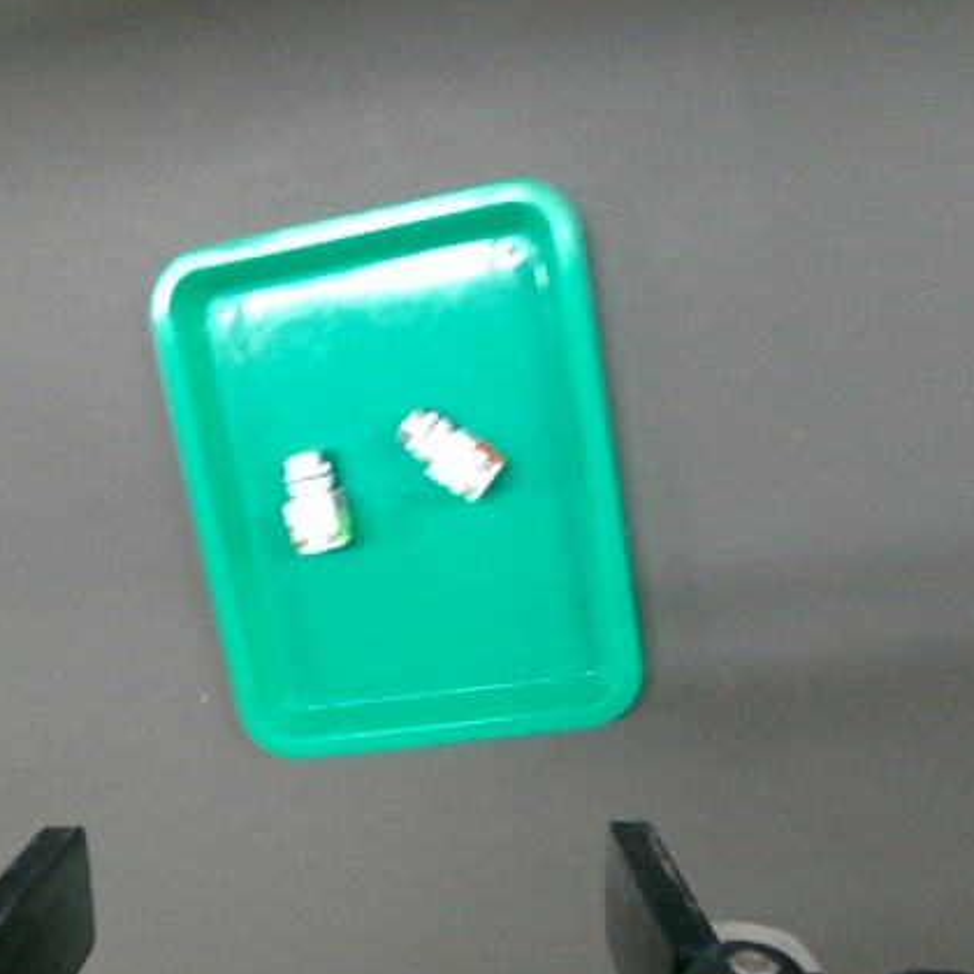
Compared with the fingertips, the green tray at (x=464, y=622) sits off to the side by 0.047 metres right.
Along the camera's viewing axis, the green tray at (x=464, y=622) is 0.592 metres out.
